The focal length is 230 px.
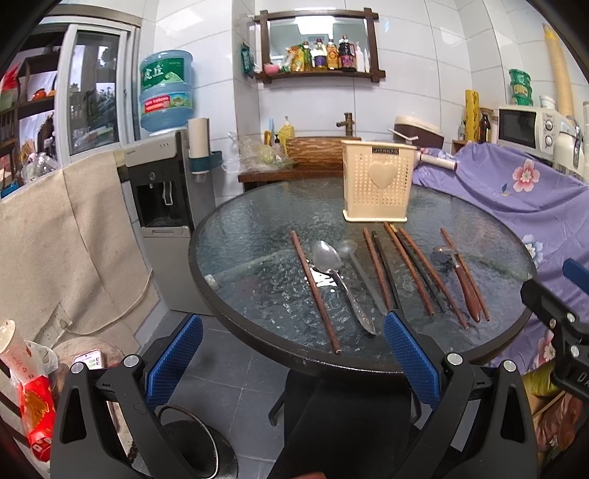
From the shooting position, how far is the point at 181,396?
0.722m

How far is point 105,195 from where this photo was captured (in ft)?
2.289

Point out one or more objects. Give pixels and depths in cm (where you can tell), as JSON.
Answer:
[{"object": "metal spoon", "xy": [327, 258], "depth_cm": 29.9}, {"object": "grey ladle", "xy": [348, 247], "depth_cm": 34.4}, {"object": "wooden-handled spoon", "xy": [466, 282], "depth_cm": 22.6}, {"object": "cream perforated utensil holder", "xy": [376, 181], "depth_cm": 39.1}, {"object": "round glass table", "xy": [257, 236]}]

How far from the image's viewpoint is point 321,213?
491mm

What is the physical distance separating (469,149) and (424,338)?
4.575 feet

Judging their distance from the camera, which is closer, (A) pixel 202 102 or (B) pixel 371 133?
(A) pixel 202 102

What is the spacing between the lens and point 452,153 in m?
1.163

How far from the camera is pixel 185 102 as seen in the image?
760 millimetres

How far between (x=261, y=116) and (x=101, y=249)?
1.167 metres

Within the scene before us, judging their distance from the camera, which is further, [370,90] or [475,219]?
[370,90]

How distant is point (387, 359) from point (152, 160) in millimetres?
999

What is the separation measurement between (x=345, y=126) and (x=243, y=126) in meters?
0.578

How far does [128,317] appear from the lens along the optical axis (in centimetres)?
84.0

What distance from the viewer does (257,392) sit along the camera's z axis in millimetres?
767

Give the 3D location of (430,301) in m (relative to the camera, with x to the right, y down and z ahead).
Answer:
(0.162, 0.064, 0.228)

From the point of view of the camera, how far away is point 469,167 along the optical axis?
0.779 metres

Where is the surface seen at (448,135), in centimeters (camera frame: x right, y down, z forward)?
(103.3, -75.1, 111.5)

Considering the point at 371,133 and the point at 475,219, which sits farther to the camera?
the point at 371,133
